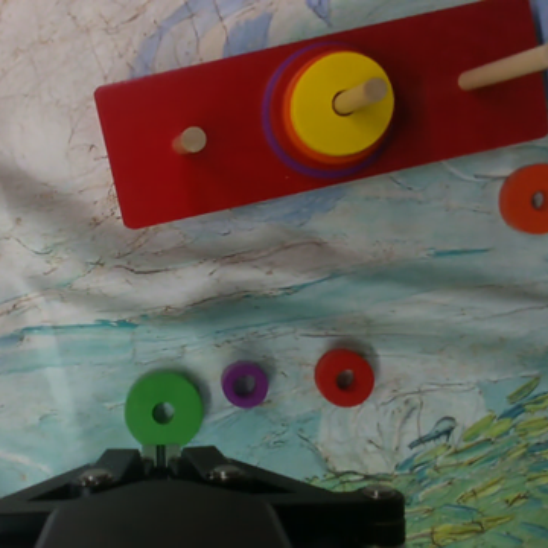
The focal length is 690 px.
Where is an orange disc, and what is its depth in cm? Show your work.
Location: (539, 195)
Edges: (538, 165), (538, 233)
Size in pixels = 233 - 165 = 68 px
Physical size ≈ 2.9 cm
Depth = focal length * physical size / size in pixels = 690 * 2.9 / 68 = 29.4 cm
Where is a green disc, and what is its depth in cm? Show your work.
Location: (160, 388)
Edges: (125, 408), (203, 408)
Size in pixels = 203 - 125 = 78 px
Physical size ≈ 3.3 cm
Depth = focal length * physical size / size in pixels = 690 * 3.3 / 78 = 29.2 cm
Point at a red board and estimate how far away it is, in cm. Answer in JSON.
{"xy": [451, 122], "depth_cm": 28.4}
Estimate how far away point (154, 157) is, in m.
0.281
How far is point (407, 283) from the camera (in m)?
0.297
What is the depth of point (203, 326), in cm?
29.6
